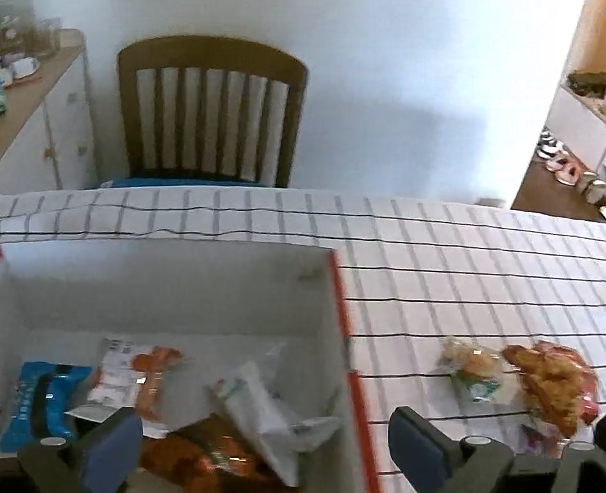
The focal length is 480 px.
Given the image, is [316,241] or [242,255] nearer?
[242,255]

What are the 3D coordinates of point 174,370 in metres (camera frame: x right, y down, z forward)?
(-0.105, 0.101, 0.374)

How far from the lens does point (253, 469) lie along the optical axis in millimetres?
270

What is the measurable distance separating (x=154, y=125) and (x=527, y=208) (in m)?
1.769

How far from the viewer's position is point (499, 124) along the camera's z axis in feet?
4.097

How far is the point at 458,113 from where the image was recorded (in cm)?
121.7

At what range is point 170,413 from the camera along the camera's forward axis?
13.49 inches

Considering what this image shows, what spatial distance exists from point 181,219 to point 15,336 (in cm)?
23.4

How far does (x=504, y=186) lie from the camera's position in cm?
139.9

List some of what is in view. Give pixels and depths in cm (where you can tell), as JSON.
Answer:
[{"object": "wooden chair", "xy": [211, 118], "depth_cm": 110.2}, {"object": "cluttered sideboard", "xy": [16, 86], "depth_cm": 73.5}, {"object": "silvery white packet", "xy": [265, 412], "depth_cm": 29.4}, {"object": "blue packet", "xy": [42, 405], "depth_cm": 29.5}, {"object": "small clear packet", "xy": [476, 373]}, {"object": "white-and-orange packet", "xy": [138, 380], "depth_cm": 32.9}]

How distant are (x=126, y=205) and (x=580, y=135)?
2.752 meters

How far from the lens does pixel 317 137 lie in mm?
1217

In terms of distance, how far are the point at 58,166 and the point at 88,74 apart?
1.008 ft

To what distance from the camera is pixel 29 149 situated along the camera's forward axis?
26.89 inches

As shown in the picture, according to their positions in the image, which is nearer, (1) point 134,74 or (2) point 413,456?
(2) point 413,456

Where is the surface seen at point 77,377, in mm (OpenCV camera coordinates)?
(-175, 99, 332)

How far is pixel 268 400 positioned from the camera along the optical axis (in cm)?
30.5
